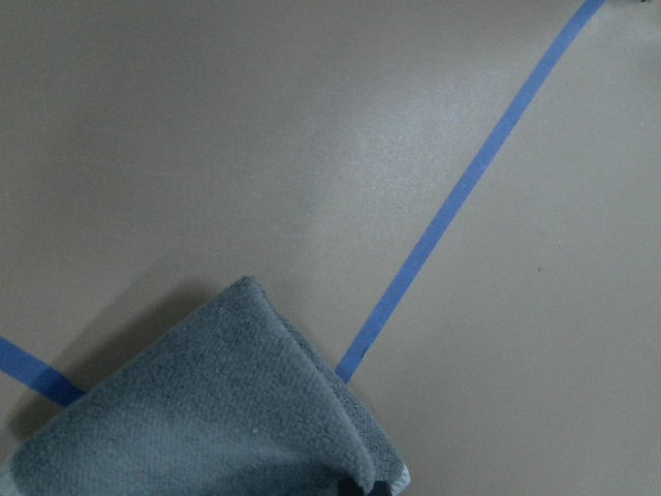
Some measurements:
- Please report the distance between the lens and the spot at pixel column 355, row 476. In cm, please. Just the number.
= 15.7
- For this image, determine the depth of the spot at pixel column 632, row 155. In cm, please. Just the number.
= 32.0
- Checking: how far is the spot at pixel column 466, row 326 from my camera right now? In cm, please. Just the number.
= 27.0
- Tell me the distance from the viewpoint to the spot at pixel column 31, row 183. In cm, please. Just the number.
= 18.4
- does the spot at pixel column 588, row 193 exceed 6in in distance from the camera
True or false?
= true
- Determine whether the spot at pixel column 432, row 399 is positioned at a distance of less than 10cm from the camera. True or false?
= false
